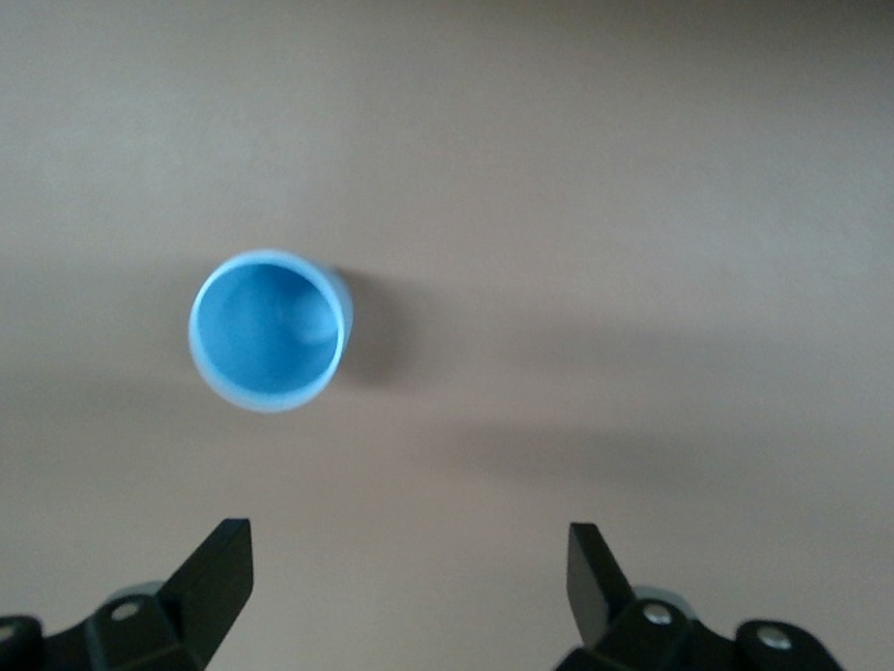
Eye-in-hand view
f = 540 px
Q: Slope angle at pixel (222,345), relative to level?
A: 84°
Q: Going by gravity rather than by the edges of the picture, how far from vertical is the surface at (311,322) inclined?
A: 87°
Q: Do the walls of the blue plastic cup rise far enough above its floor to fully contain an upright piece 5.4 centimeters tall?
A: yes
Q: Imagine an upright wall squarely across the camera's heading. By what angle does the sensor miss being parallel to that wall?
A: 80°
